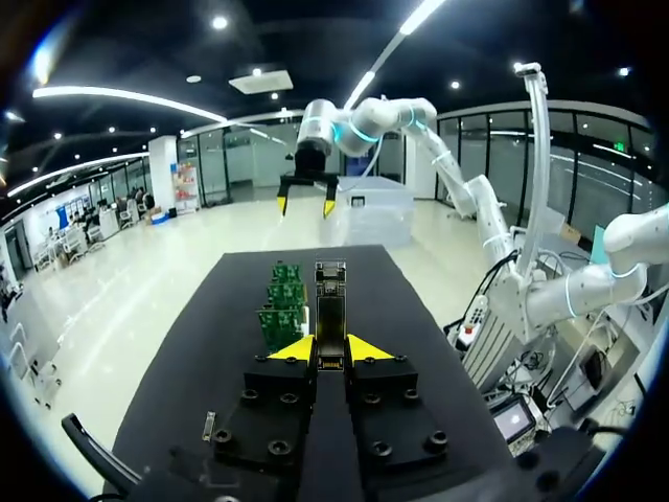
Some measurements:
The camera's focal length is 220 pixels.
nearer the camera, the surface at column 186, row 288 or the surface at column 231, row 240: surface at column 186, row 288
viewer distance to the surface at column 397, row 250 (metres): 2.81
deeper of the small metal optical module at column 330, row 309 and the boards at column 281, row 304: boards
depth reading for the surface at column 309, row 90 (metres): 3.58
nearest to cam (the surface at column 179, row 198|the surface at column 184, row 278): surface at column 184, row 278
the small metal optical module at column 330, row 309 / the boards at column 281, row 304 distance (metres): 0.31
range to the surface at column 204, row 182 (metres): 5.08
